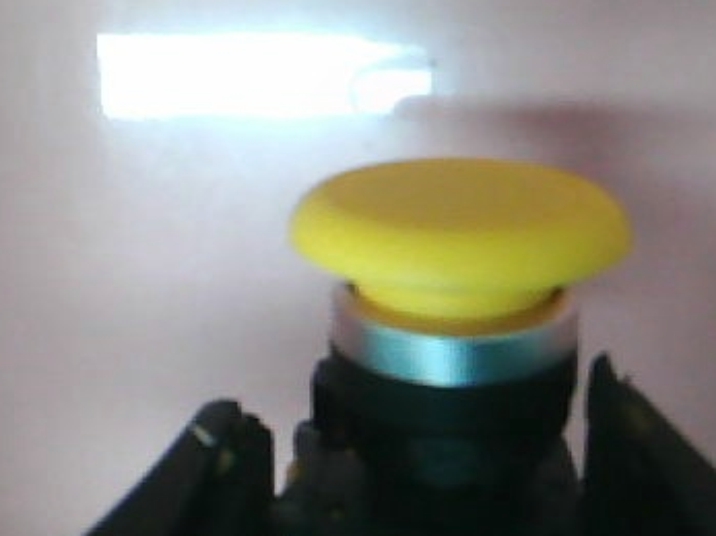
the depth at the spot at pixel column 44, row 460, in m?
0.214 m
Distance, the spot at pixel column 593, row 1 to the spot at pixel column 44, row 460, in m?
0.142 m
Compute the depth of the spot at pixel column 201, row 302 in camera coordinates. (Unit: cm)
20.2 cm
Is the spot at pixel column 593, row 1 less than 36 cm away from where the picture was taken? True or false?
true
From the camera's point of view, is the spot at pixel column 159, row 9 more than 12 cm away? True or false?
true
